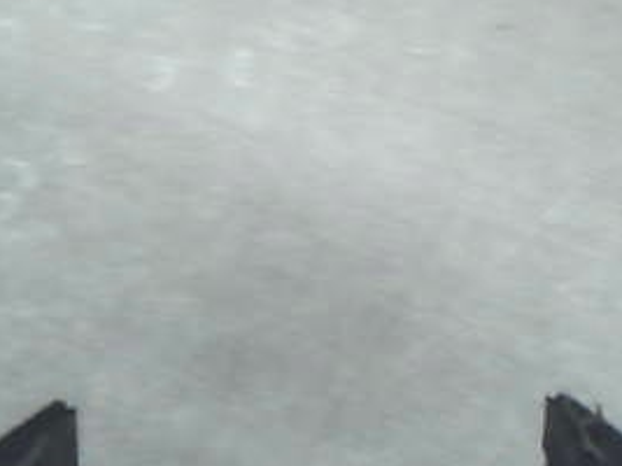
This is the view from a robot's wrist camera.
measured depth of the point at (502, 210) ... 14.9 inches
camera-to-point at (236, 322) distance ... 13.6 inches
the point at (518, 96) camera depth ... 15.7 inches
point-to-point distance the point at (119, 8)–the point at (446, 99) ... 4.9 inches
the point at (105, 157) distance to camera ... 14.1 inches
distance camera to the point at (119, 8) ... 15.0 inches
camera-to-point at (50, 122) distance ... 14.2 inches
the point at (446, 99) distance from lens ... 15.5 inches
